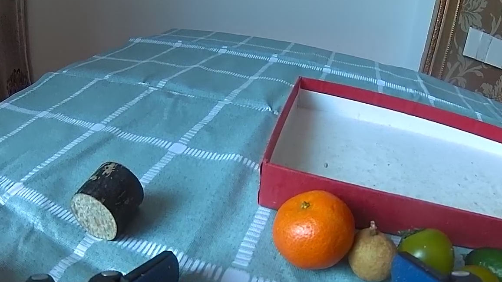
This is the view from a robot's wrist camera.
Q: How far should the green tomato located at (429, 244) move left/right, up/down and forward/back, in the camera's frame, to reach where the small orange located at (313, 232) is?
A: left by 6.2 centimeters, then up by 0.9 centimeters, then back by 0.5 centimeters
Q: Is the width of the small orange located at (313, 232) greater than 9 centimeters?
A: no
